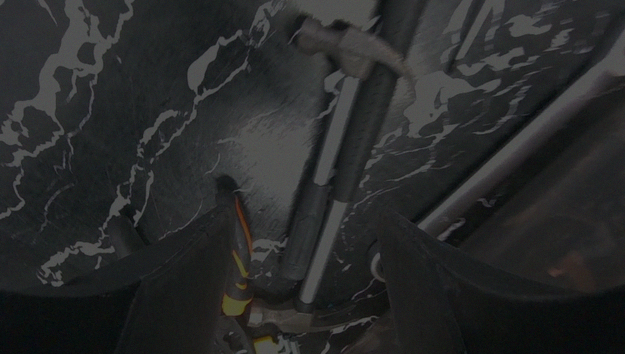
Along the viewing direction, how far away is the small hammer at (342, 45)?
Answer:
I'd say 17.3 cm.
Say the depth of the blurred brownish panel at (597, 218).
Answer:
Approximately 27.4 cm.
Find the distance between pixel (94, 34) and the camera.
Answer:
I'd estimate 17.1 cm.
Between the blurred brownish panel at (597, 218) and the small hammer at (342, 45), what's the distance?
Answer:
It comes to 24.6 cm.
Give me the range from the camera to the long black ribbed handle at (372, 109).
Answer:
I'd estimate 19.2 cm.
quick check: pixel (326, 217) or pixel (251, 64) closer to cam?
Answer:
Pixel (251, 64), by the look of it.
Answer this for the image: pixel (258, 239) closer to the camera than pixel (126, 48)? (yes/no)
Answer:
no
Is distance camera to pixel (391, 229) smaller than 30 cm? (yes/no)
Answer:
yes
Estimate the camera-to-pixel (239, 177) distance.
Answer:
Maybe 21.7 cm.
